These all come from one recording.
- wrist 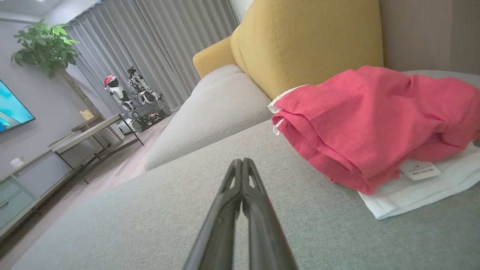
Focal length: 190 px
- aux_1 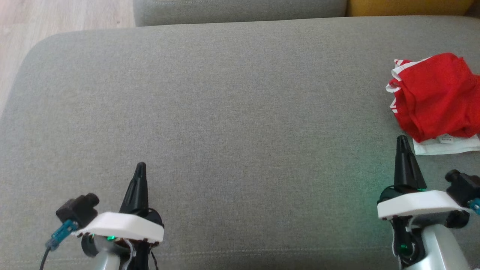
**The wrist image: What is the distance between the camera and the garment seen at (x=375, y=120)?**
0.16 m

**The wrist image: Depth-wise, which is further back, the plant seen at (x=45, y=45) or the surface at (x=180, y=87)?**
the surface at (x=180, y=87)

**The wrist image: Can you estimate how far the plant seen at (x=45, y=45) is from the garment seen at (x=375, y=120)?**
3.86 m

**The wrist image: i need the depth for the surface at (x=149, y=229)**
0.27 m

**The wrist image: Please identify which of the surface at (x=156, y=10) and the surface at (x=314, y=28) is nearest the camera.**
the surface at (x=314, y=28)

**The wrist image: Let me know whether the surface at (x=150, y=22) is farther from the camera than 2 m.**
yes

